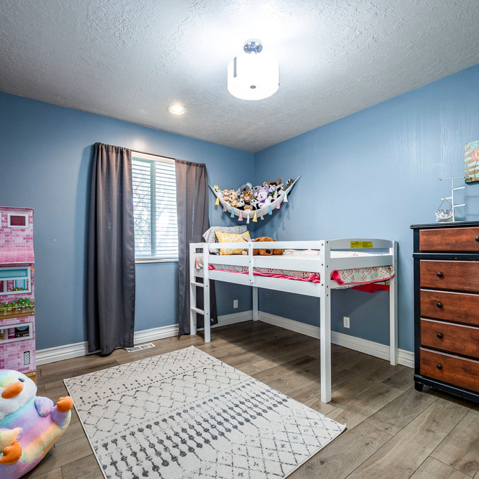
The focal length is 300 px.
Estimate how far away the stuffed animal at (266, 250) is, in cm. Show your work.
Opposite edges: (253, 250), (284, 250)
True size ≈ 31.8 cm
Apparent size = 284 - 253 = 31 px
Distance = focal length × true size / apparent size = 300 × 31.8 / 31 = 307.7 cm
